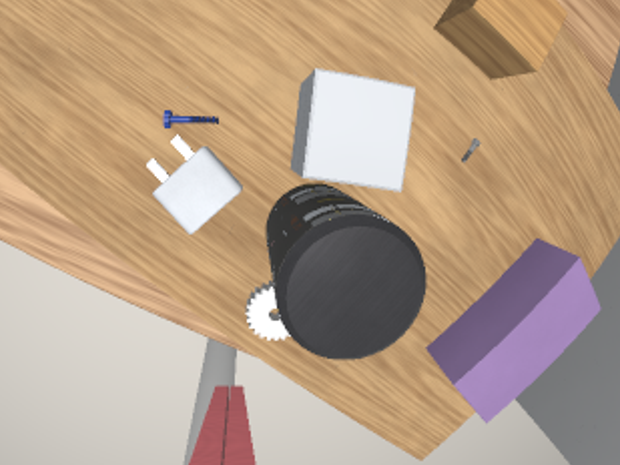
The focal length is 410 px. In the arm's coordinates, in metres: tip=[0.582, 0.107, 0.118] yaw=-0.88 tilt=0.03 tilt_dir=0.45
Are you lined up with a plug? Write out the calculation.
Plug: pixel (195, 187)
Spot straight below the gripper: (238, 290)
Offset right in the image ≈ -0.025 m
Offset up in the image ≈ 0.076 m
Image right, in the arm's axes = (cos(yaw), sin(yaw)) = (cos(-0.88), sin(-0.88)) = (0.637, -0.771)
Image up, in the arm's axes = (-sin(yaw), cos(yaw)) = (0.771, 0.637)
Move = offset right · image right + offset up · image up = -0.025 · (0.637, -0.771) + 0.076 · (0.771, 0.637) = (0.043, 0.068) m
Goal = tip + move = (0.582, 0.107) + (0.043, 0.068) = (0.625, 0.175) m
Distance to move = √(0.043² + 0.068²) = 0.080 m
Lined up (within 0.02 m)? 0.080 ≥ 0.02, so no
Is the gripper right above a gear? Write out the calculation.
Gear: pixel (263, 315)
Spot straight below the gripper: (238, 290)
Offset right in the image ≈ 0.018 m
Offset up in the image ≈ -0.014 m
Image right, in the arm's axes = (cos(yaw), sin(yaw)) = (cos(-0.88), sin(-0.88)) = (0.637, -0.771)
Image up, in the arm's axes = (-sin(yaw), cos(yaw)) = (0.771, 0.637)
Move = offset right · image right + offset up · image up = 0.018 · (0.637, -0.771) + (-0.014) · (0.771, 0.637) = (0.001, -0.023) m
Goal = tip + move = (0.582, 0.107) + (0.001, -0.023) = (0.583, 0.084) m
Distance to move = √(0.001² + (-0.023)²) = 0.023 m
Lined up (within 0.02 m)? 0.023 ≥ 0.02, so no
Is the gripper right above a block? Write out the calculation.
Block: pixel (352, 129)
Spot straight below the gripper: (238, 290)
Offset right in the image ≈ 0.060 m
Offset up in the image ≈ 0.113 m
Image right, in the arm's axes = (cos(yaw), sin(yaw)) = (cos(-0.88), sin(-0.88)) = (0.637, -0.771)
Image up, in the arm's axes = (-sin(yaw), cos(yaw)) = (0.771, 0.637)
Move = offset right · image right + offset up · image up = 0.060 · (0.637, -0.771) + 0.113 · (0.771, 0.637) = (0.125, 0.026) m
Goal = tip + move = (0.582, 0.107) + (0.125, 0.026) = (0.707, 0.133) m
Distance to move = √(0.125² + 0.026²) = 0.128 m
Lined up (within 0.02 m)? 0.128 ≥ 0.02, so no
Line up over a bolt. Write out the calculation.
Bolt: pixel (187, 119)
Spot straight below the gripper: (238, 290)
Offset right in the image ≈ -0.032 m
Offset up in the image ≈ 0.120 m
Image right, in the arm's axes = (cos(yaw), sin(yaw)) = (cos(-0.88), sin(-0.88)) = (0.637, -0.771)
Image up, in the arm's axes = (-sin(yaw), cos(yaw)) = (0.771, 0.637)
Move = offset right · image right + offset up · image up = -0.032 · (0.637, -0.771) + 0.120 · (0.771, 0.637) = (0.072, 0.101) m
Goal = tip + move = (0.582, 0.107) + (0.072, 0.101) = (0.654, 0.208) m
Distance to move = √(0.072² + 0.101²) = 0.124 m
Lined up already (within 0.02 m)? 0.124 ≥ 0.02, so no
